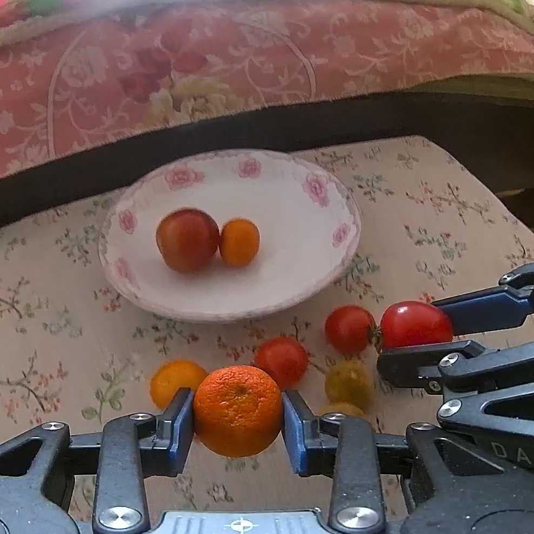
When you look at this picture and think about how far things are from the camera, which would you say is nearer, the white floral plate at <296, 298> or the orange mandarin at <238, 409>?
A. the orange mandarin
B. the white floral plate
A
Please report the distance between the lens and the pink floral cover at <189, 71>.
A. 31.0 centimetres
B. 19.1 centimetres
A
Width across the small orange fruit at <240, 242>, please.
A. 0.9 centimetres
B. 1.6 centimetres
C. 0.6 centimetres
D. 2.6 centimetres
D
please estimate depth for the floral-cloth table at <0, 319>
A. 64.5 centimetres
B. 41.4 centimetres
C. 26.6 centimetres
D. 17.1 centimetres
C
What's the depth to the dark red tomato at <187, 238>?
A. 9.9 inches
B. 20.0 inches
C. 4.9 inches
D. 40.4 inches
A
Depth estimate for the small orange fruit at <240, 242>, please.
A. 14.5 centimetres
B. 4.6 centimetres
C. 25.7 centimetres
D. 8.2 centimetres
C
